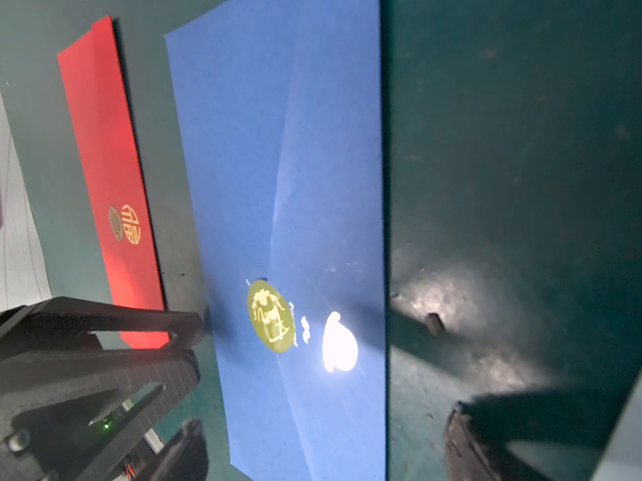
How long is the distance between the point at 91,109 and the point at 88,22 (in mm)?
49

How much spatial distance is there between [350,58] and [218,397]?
18.1 cm

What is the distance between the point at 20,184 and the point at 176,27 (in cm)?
47.9

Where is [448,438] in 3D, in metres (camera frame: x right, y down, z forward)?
(0.037, 0.053, 0.092)

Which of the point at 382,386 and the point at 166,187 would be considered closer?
the point at 382,386

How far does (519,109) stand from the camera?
70 millimetres

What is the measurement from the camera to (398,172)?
0.091m

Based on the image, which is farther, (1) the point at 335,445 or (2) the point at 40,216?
(2) the point at 40,216

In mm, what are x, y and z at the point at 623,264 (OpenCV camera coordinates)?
(59, 4, 64)

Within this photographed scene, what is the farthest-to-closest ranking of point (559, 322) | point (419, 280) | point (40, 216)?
1. point (40, 216)
2. point (419, 280)
3. point (559, 322)

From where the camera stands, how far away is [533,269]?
2.91 inches

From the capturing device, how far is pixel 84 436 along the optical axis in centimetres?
13.0

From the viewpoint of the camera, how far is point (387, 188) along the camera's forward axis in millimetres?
94

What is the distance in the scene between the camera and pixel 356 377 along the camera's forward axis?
11.5 cm

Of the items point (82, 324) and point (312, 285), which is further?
point (82, 324)

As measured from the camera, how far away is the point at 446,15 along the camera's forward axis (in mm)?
76

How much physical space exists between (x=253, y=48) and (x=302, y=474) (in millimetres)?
169

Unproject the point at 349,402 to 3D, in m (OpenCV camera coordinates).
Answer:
(0.011, 0.056, 0.119)

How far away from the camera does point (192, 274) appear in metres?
0.180

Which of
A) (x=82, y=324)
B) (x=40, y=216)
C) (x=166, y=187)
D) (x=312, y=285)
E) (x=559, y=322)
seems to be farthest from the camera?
(x=40, y=216)

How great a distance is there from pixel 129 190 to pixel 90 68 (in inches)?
2.98

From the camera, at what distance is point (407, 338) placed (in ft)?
0.323

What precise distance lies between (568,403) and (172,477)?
0.099 metres
